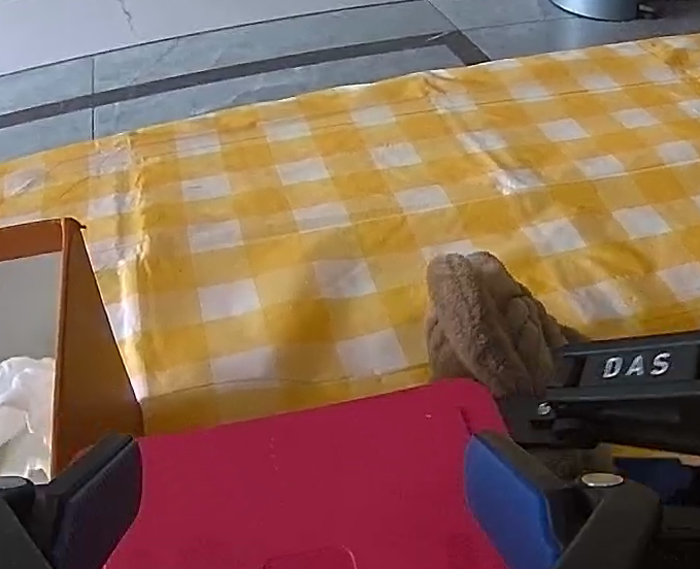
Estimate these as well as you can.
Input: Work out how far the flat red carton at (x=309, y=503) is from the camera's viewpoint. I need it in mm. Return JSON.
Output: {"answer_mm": 182}
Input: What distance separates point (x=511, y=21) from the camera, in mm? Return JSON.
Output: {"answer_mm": 1625}
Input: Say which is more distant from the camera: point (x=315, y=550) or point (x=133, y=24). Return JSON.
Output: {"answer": "point (x=133, y=24)"}
